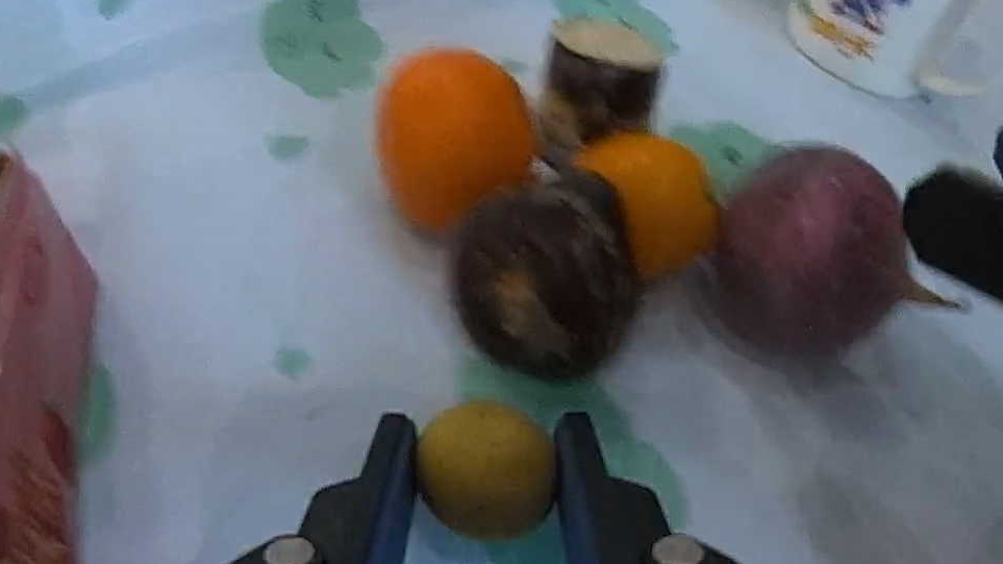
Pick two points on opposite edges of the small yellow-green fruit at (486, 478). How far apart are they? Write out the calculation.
True span ≈ 2.6 cm
Edges: (486, 399), (486, 542)
Span in pixels = 542 − 399 = 143 px
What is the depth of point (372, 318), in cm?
15.3
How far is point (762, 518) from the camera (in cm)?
12.1
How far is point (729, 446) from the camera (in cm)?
13.3
